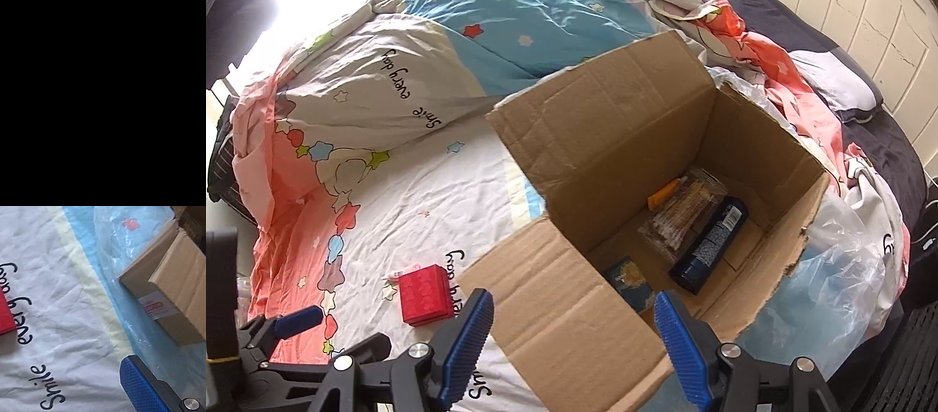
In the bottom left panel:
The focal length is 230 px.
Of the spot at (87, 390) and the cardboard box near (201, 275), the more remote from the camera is the spot at (87, 390).
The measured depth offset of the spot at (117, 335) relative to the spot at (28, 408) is 0.065 meters.
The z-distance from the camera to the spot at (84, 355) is 0.305 meters.
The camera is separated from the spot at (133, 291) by 0.344 meters.
